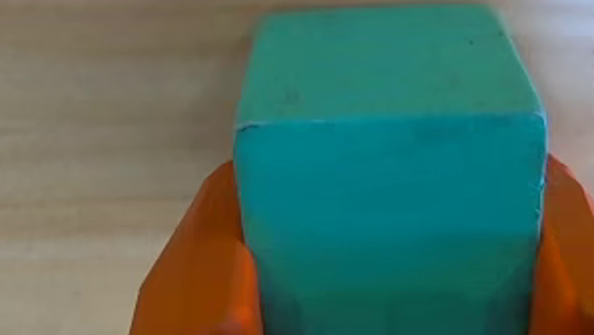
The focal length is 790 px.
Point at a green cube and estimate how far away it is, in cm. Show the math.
Location: (391, 130)
Edges: (239, 184), (545, 173)
Span in the image = sqrt((545 - 239)^2 + (184 - 173)^2) = 306 px
Actual span ≈ 4.1 cm
Depth = focal length * actual span / span in the image = 790 * 4.1 / 306 = 10.6 cm
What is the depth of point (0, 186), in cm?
15.6
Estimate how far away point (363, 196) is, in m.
0.107
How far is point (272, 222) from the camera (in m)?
0.109
